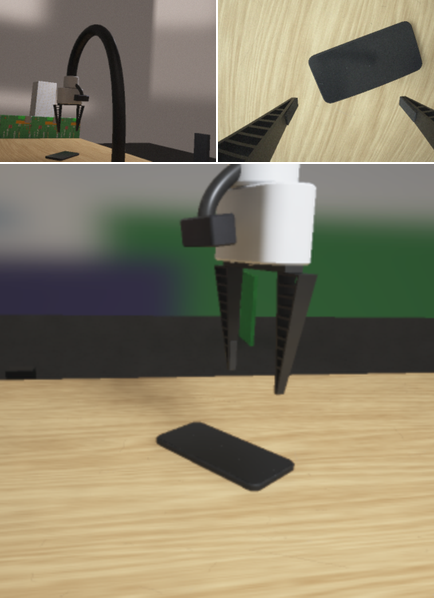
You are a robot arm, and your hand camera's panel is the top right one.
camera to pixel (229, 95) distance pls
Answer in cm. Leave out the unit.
25
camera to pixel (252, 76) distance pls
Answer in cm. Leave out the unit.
23
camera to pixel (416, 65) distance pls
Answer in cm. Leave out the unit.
19
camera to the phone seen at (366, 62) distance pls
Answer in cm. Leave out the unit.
20
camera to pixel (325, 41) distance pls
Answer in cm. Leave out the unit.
21
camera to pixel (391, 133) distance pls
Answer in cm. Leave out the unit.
24
